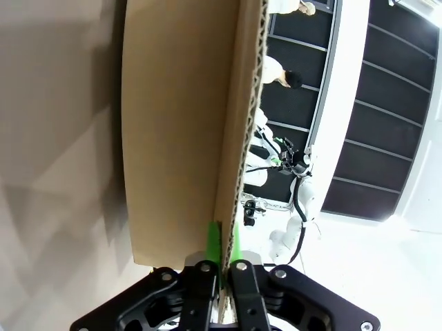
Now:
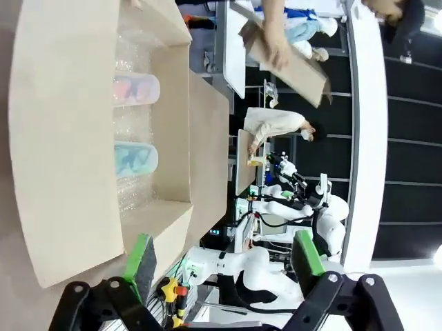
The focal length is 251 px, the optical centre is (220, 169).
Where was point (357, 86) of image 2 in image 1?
[335, 42]
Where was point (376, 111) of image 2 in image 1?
[348, 71]
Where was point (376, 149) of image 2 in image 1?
[342, 107]
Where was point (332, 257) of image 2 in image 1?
[307, 221]
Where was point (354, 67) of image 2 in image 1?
[336, 23]
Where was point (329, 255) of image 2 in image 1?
[304, 220]
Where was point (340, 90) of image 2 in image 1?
[316, 43]
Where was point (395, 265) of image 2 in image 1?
[342, 219]
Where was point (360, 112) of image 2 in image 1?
[333, 68]
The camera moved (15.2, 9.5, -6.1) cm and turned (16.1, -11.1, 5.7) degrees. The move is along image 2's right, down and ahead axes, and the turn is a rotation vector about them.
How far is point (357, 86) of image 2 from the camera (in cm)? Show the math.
In image 1: (335, 42)
Lens distortion: too large to triangulate
Estimated depth ≈ 425.3 cm
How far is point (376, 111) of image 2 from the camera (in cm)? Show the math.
In image 1: (348, 71)
Lens distortion: too large to triangulate
Estimated depth ≈ 412.7 cm
